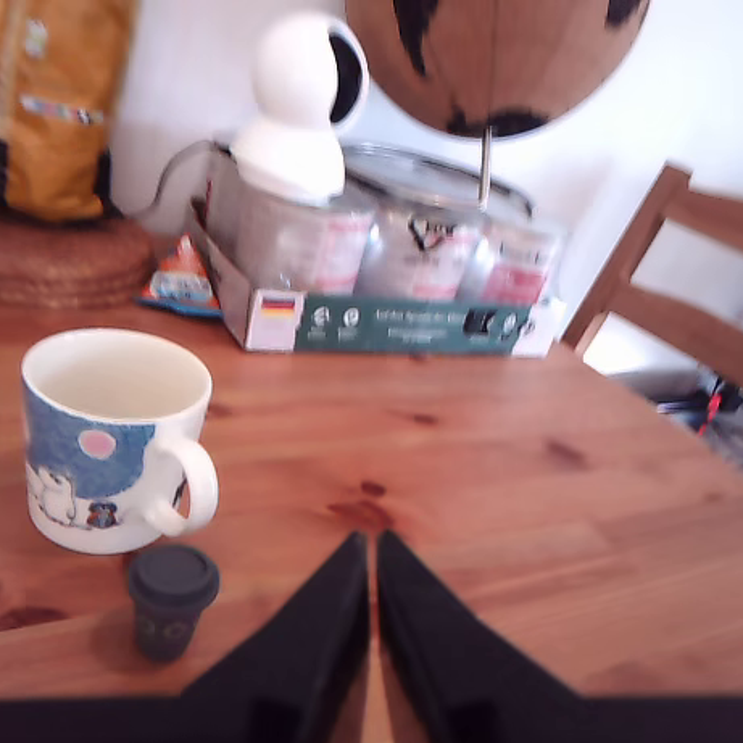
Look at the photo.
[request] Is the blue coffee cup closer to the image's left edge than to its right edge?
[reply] yes
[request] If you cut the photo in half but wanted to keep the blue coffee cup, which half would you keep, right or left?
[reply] left
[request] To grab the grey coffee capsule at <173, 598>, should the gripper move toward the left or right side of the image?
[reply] left
